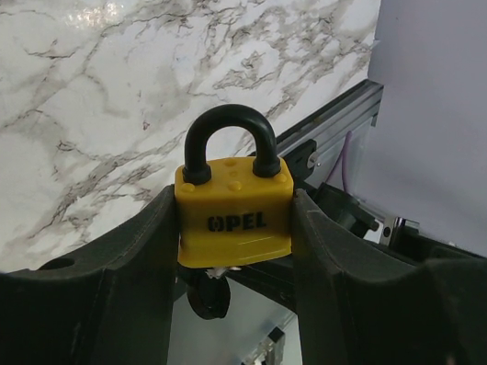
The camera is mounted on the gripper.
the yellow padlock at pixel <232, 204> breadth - 1.7 inches
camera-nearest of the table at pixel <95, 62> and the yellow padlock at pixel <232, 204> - the yellow padlock
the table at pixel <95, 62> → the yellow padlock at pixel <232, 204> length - 7.5 inches
